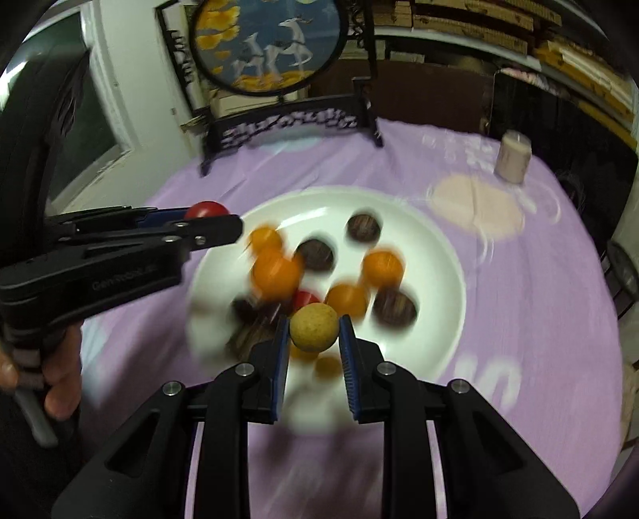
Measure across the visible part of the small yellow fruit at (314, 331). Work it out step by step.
Physical size ≈ 2.4 cm
Edges: (314, 303), (314, 352)
Size in the image = 352 - 303 = 49 px
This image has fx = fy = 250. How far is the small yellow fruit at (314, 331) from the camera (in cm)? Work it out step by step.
Depth = focal length × physical size / size in the image = 250 × 2.4 / 49 = 12.2 cm
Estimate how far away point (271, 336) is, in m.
0.190
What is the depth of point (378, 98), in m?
0.927
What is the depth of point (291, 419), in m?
0.161
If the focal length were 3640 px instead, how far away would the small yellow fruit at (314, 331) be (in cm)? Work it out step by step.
Depth = focal length × physical size / size in the image = 3640 × 2.4 / 49 = 178.3 cm
